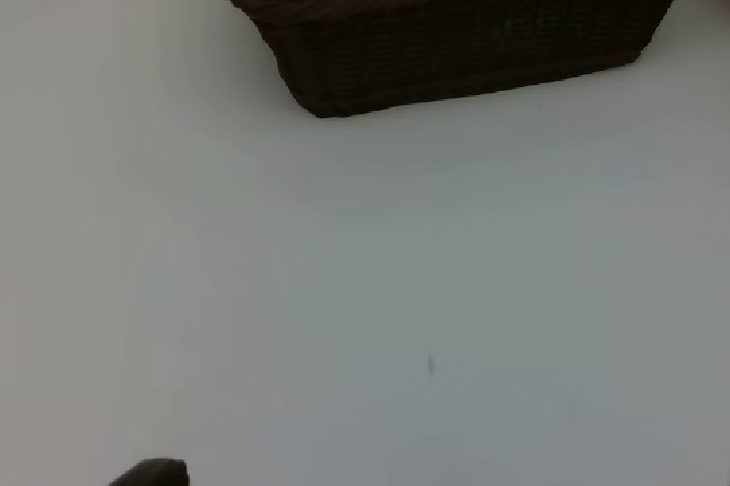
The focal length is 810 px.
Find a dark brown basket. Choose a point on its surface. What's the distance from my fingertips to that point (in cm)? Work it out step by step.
Where the fingertips would meet: at (459, 484), depth ≈ 12.4 cm
Dark brown basket: at (506, 24), depth ≈ 48.9 cm
Forward = object depth − fingertip depth = 48.9 − 12.4 = 36.5 cm
Right of the fingertips ≈ 3.7 cm
Down from the fingertips ≈ -18.6 cm
Total distance = √(forward² + right² + down²) = √(36.5² + 3.7² + (-18.6)²) = 41.1 cm
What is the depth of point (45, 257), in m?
0.462
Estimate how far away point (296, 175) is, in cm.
50.1
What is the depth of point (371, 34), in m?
0.468
